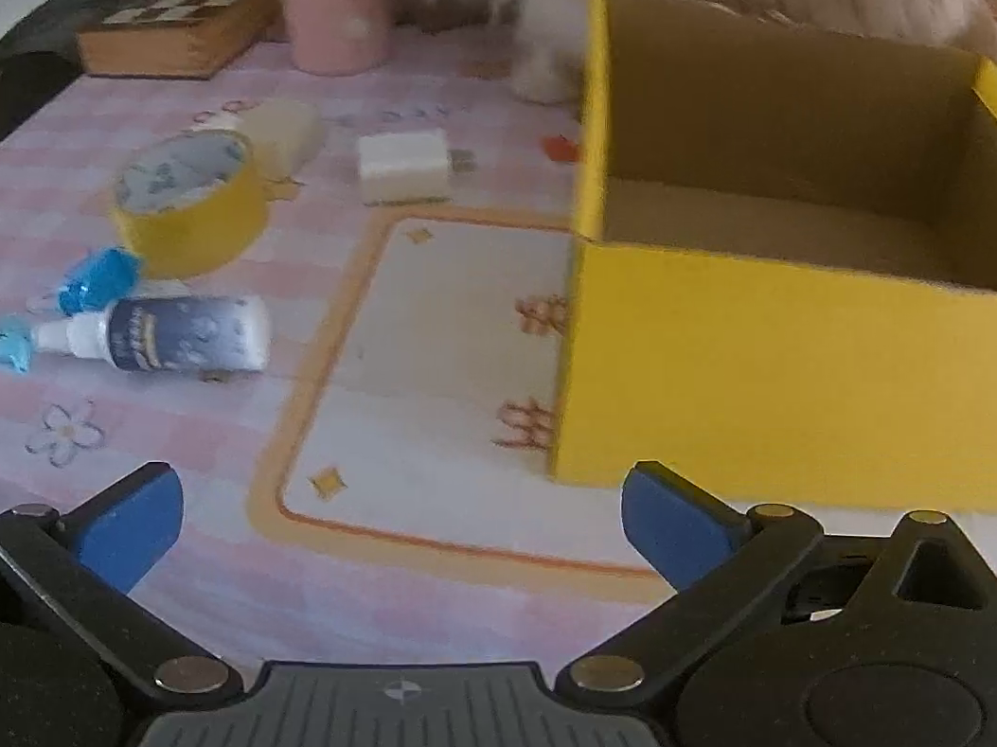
If this photo were printed as a transparency, would the yellow box at (x=849, y=279) appear on the right or left when viewed face-up? -> right
Suppose the image were accidentally flipped left-to-right. On which side of centre would the yellow box at (x=849, y=279) then be, right or left? -> left
